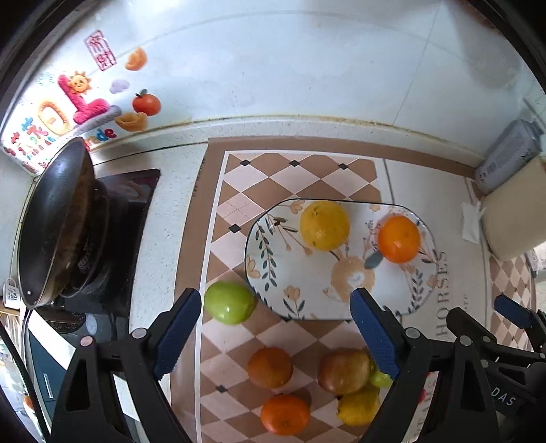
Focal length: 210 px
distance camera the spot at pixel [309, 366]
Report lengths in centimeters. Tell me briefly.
In this image, the depth of the spot at pixel [309, 366] is roughly 23.5cm.

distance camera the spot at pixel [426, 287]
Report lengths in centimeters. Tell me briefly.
In this image, the depth of the spot at pixel [426, 287] is roughly 23.4cm.

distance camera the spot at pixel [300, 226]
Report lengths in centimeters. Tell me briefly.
In this image, the depth of the spot at pixel [300, 226] is roughly 25.0cm.

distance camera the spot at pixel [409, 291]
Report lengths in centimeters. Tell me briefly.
In this image, the depth of the spot at pixel [409, 291] is roughly 24.6cm.

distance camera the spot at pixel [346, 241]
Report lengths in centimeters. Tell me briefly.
In this image, the depth of the spot at pixel [346, 241] is roughly 28.1cm.

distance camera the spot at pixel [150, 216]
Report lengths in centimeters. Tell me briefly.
In this image, the depth of the spot at pixel [150, 216] is roughly 32.4cm.

